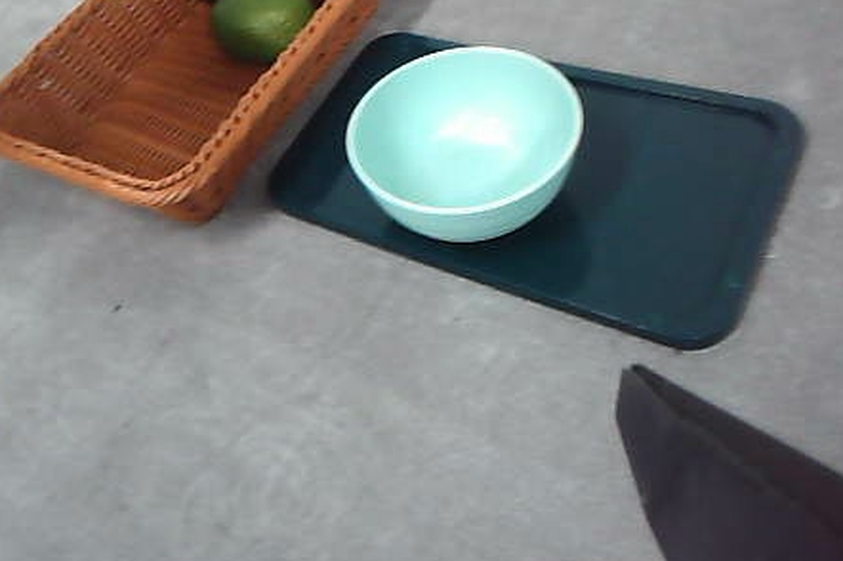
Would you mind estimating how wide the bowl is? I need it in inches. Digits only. 4.7
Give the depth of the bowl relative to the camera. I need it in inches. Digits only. 19.5
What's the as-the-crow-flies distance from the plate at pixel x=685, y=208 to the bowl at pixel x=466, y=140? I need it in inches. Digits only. 4.8
